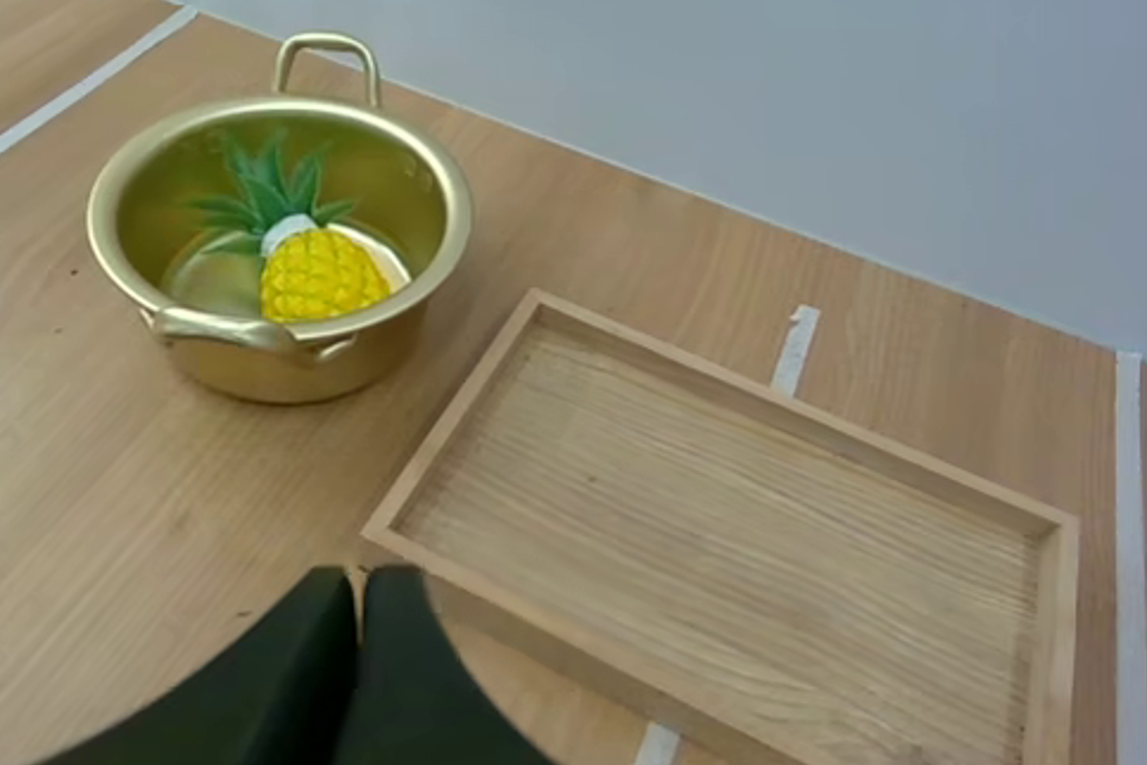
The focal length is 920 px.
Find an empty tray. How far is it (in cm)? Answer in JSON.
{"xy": [723, 492], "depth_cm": 39.9}
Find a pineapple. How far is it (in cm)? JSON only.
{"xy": [324, 274], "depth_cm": 39.5}
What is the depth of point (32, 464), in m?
0.39
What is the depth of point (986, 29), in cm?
41.8
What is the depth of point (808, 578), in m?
0.37
